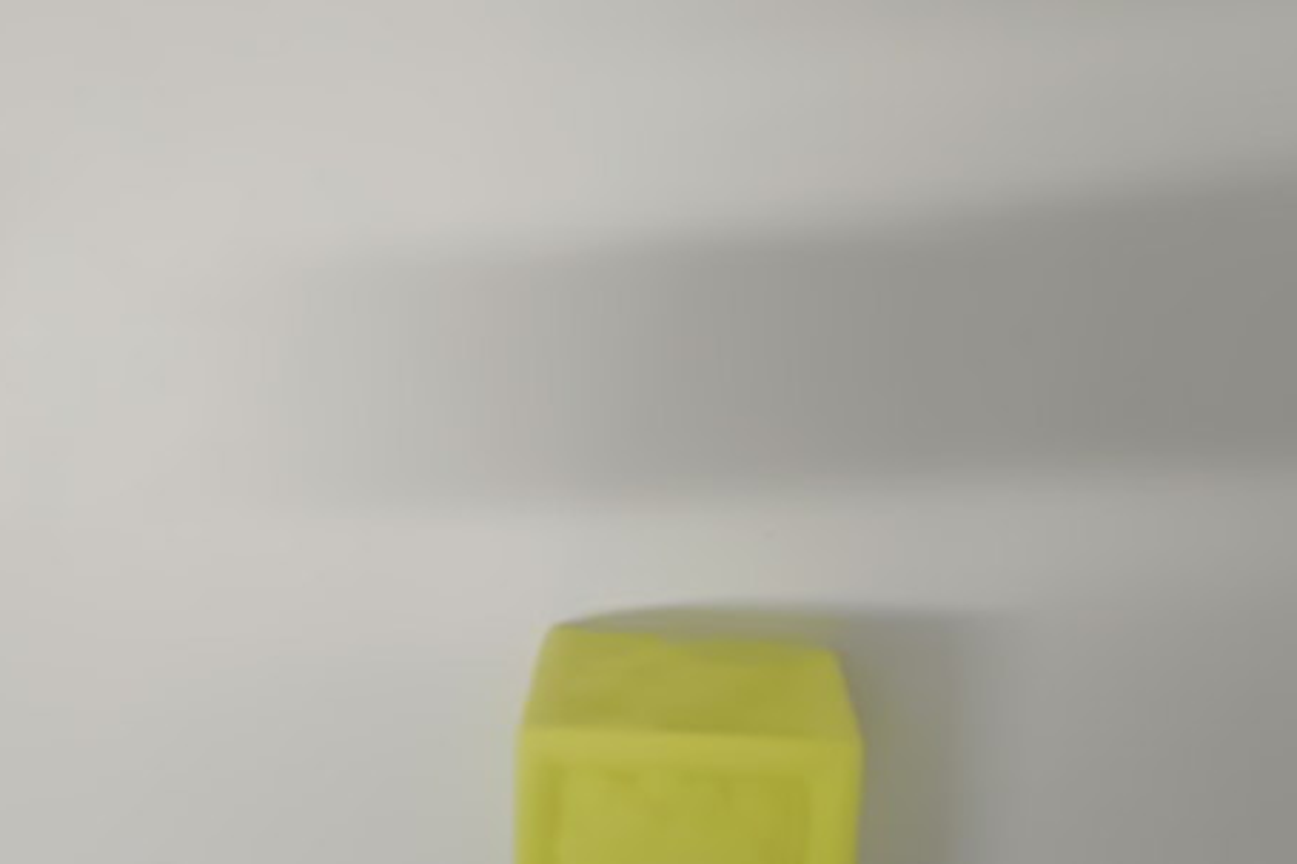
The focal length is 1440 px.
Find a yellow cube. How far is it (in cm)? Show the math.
Position in the image: (688, 765)
Edge pixels: (519, 832), (852, 856)
Size in pixels = √((852 − 519)² + (856 − 832)²) = 334 px
Real size ≈ 5.2 cm
Depth = focal length × real size / size in pixels = 1440 × 5.2 / 334 = 22.4 cm
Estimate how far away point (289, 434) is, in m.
0.261
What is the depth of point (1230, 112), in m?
0.244
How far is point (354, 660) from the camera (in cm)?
27.3
